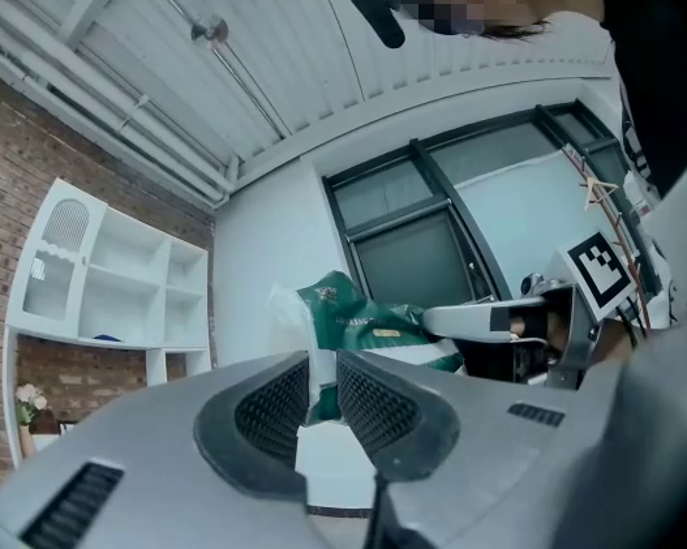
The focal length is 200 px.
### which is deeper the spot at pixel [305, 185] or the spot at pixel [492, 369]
That would be the spot at pixel [305, 185].

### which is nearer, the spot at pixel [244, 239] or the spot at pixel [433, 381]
That would be the spot at pixel [433, 381].

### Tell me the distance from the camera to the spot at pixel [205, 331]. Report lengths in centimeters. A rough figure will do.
Roughly 99 centimeters.

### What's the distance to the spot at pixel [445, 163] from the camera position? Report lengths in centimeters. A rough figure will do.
Roughly 151 centimeters.

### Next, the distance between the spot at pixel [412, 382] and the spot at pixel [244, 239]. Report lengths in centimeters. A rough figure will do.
Estimated: 170 centimeters.

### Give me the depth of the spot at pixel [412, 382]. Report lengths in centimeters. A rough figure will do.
Roughly 7 centimeters.

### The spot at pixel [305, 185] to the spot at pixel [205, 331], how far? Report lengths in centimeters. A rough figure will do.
Approximately 127 centimeters.

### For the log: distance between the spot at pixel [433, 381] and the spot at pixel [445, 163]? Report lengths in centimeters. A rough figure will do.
Close to 196 centimeters.

